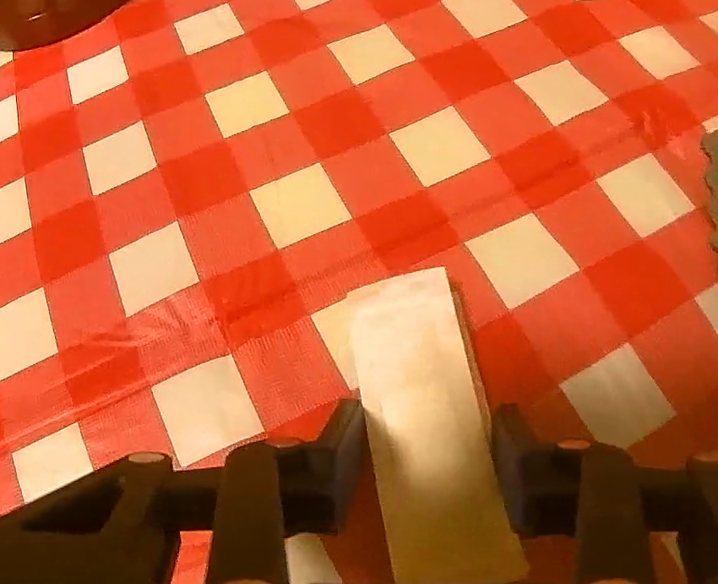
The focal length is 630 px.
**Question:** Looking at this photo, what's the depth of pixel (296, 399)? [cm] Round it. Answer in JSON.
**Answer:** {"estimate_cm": 18}

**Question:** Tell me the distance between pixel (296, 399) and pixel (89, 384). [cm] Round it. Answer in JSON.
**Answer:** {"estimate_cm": 7}

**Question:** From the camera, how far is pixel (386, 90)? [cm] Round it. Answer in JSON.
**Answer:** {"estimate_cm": 23}

